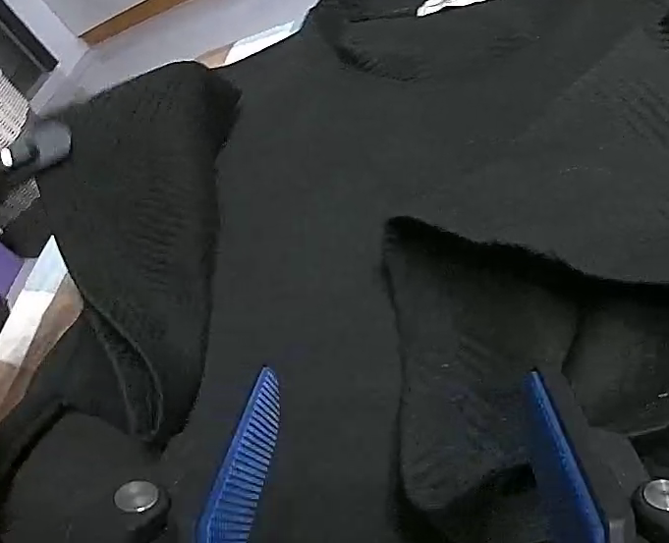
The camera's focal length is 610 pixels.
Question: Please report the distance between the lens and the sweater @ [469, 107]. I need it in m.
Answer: 0.299 metres, roughly.

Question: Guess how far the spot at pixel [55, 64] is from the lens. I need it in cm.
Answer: 276.1 centimetres or so.

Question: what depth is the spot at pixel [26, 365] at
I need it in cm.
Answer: Around 41.5 centimetres.

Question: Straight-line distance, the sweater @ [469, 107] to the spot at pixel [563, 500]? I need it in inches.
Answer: Roughly 9.8 inches.

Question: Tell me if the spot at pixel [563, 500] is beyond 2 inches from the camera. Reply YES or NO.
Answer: YES

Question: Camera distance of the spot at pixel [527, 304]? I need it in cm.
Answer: The camera is 20.6 centimetres from the spot at pixel [527, 304].

